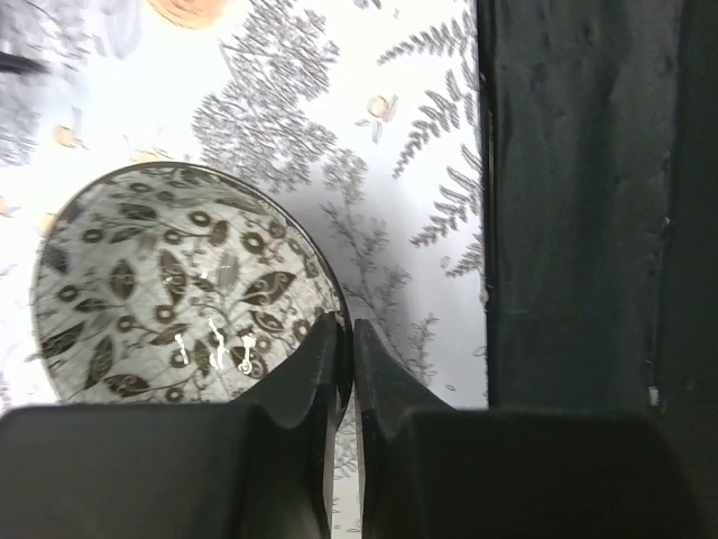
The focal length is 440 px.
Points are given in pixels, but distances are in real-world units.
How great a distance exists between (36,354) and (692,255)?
12.01 inches

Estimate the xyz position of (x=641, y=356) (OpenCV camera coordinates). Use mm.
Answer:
(121, 34, 181)

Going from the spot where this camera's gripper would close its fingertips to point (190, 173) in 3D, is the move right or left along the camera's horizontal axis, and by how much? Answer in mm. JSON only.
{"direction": "left", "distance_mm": 51}

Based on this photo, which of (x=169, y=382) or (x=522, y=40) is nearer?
(x=522, y=40)

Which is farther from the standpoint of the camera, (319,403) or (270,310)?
(270,310)

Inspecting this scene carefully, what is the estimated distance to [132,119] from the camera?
0.614 feet

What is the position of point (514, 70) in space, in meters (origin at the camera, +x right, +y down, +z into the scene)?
(0.061, -0.076, 0.163)

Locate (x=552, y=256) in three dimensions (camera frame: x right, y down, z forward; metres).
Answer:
(0.082, -0.007, 0.177)

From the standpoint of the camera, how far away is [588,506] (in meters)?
0.029

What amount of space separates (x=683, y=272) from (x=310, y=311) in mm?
147

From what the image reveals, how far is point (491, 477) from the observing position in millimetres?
31

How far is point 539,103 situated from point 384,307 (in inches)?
3.95

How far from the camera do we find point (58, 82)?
0.188 m

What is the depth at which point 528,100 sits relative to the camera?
0.164m

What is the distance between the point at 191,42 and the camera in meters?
0.176

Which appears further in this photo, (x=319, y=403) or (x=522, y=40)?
(x=522, y=40)

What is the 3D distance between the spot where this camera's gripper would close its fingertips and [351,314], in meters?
0.045

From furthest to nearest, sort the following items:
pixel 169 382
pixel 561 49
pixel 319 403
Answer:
pixel 169 382 > pixel 561 49 > pixel 319 403

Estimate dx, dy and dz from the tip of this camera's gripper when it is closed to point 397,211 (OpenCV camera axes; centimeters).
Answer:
(2.1, -4.3, 3.2)

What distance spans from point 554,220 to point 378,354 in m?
0.107

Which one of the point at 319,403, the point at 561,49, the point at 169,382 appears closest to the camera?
the point at 319,403

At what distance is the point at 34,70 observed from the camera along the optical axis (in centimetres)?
18.8

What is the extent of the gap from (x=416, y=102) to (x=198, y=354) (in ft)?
0.447

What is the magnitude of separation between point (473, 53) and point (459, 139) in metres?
0.031

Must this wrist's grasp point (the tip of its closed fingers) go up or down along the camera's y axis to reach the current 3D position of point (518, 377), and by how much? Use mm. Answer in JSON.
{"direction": "down", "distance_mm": 28}

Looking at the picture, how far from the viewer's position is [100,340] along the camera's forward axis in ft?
0.571

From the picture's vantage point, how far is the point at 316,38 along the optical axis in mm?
169
